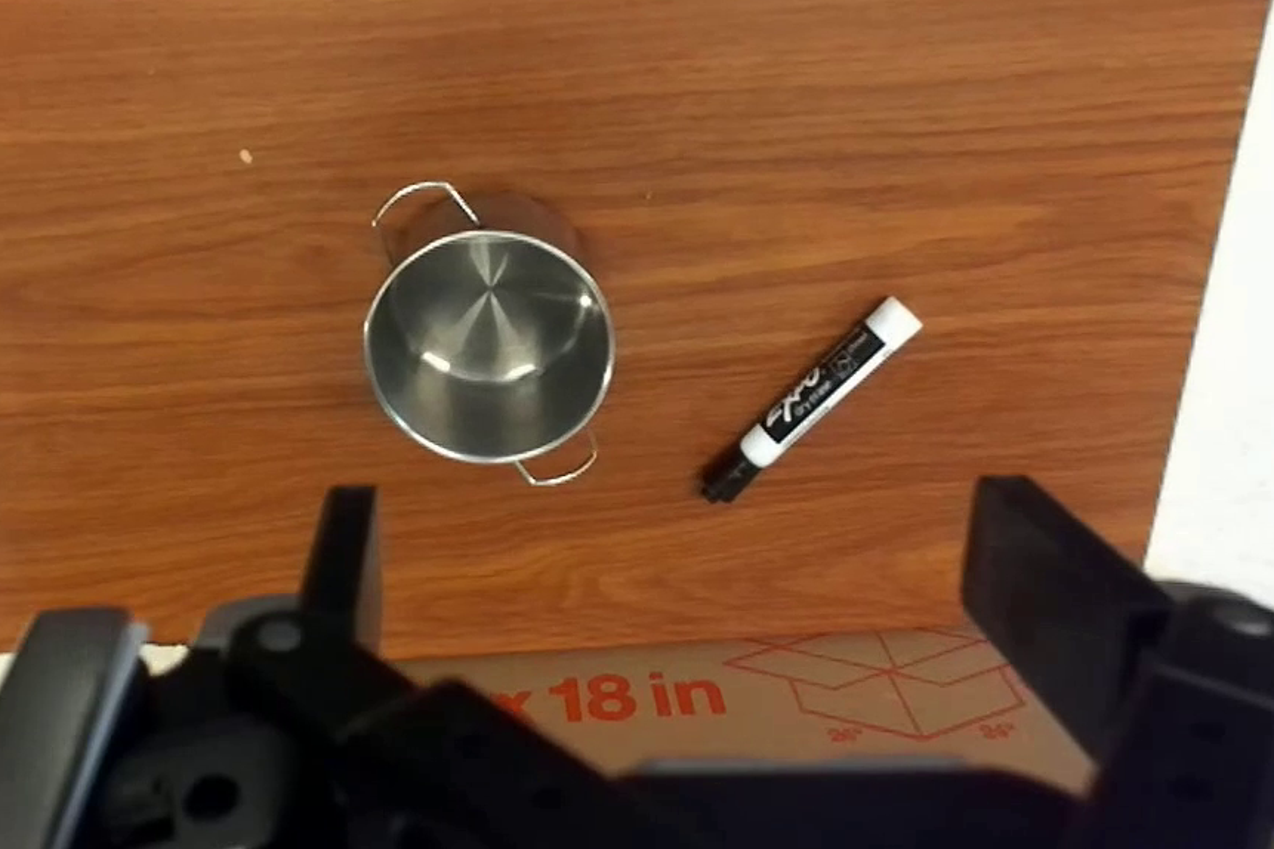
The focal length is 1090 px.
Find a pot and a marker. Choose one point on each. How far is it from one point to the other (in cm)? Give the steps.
Pot: at (490, 348), depth ≈ 47.7 cm
Marker: at (811, 400), depth ≈ 49.1 cm
Gap across the image ≈ 14.7 cm
Depth gap = 49.1 - 47.7 = 1.4 cm
Straight-line distance = sqrt(gap across the image^2 + depth gap^2) = sqrt(14.7^2 + 1.4^2) = 14.8 cm
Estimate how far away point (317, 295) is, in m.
0.47
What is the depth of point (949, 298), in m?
0.47
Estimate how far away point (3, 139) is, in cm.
44.3
